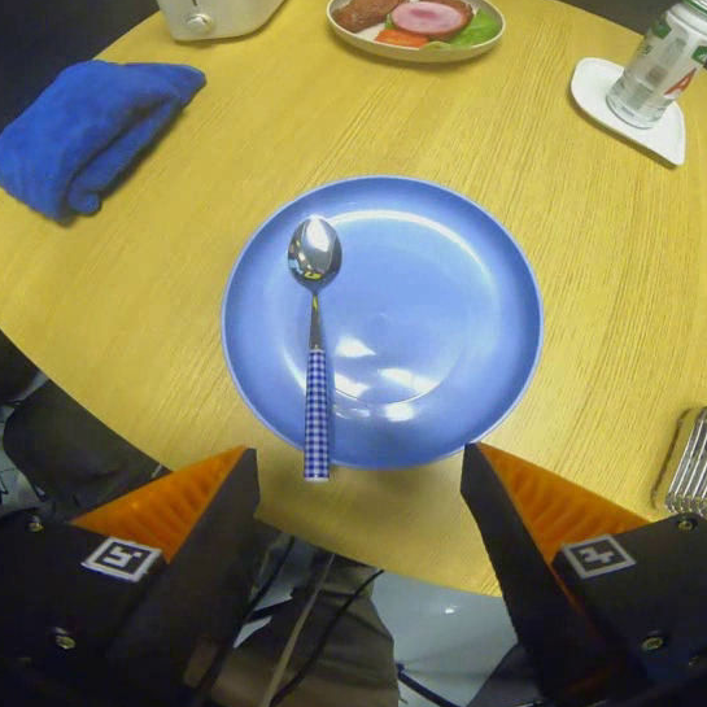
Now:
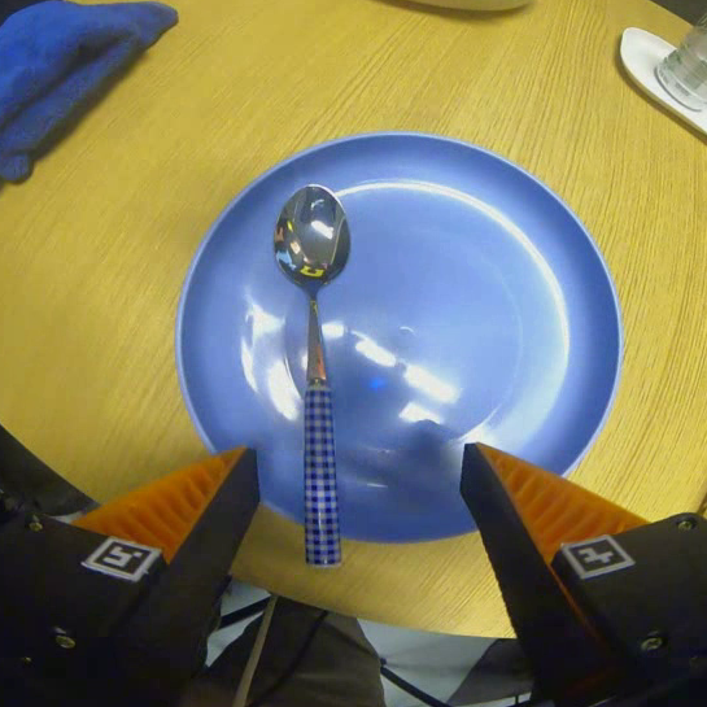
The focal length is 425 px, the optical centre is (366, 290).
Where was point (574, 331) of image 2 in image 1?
[510, 316]
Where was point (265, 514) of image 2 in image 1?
[281, 456]
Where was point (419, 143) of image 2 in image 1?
[393, 183]
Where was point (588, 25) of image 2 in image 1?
[547, 60]
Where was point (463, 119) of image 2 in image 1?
[429, 160]
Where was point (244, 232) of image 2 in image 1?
[266, 254]
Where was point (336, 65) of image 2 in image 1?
[332, 121]
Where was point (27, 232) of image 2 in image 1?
[98, 254]
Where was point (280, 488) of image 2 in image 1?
[292, 427]
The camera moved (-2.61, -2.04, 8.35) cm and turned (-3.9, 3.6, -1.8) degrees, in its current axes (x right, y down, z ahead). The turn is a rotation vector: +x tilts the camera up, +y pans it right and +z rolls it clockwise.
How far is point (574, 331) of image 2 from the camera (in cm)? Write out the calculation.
Same point in image 1: (510, 316)
Lens distortion: too large to triangulate
Depth: about 19.7 cm
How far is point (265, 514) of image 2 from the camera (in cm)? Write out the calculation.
Same point in image 1: (281, 456)
Lens distortion: too large to triangulate
Depth: about 17.9 cm
